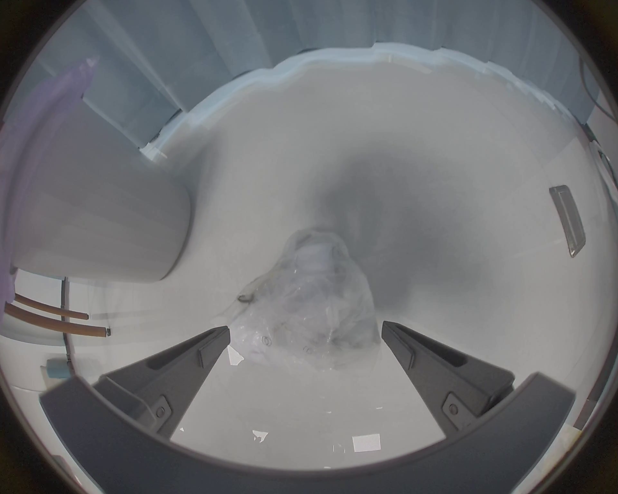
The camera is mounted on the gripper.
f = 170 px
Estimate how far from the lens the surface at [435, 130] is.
15.6 cm.
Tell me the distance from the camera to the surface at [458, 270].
11.7 cm.
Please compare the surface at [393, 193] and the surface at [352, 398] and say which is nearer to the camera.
The surface at [352, 398].
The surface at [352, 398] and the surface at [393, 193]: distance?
19.3 cm.
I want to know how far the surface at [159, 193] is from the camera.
15.9 cm.
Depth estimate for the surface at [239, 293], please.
15.8 cm.
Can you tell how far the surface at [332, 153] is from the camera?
18.0 cm.
